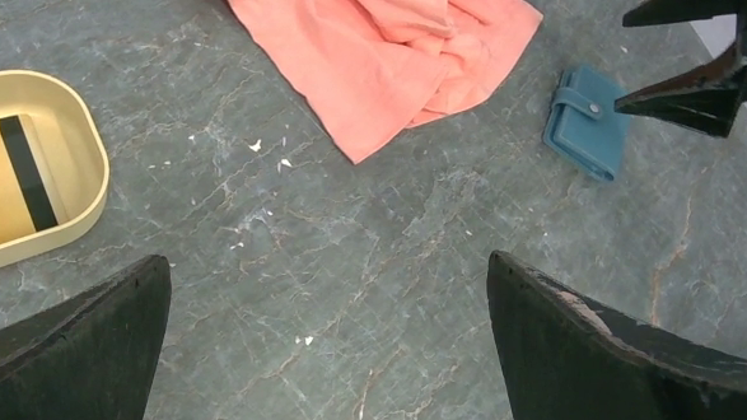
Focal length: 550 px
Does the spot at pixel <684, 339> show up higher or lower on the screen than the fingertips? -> Lower
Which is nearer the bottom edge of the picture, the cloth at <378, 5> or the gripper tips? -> The gripper tips
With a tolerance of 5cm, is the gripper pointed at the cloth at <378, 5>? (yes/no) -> No
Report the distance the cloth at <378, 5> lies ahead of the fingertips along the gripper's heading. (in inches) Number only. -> 12.4
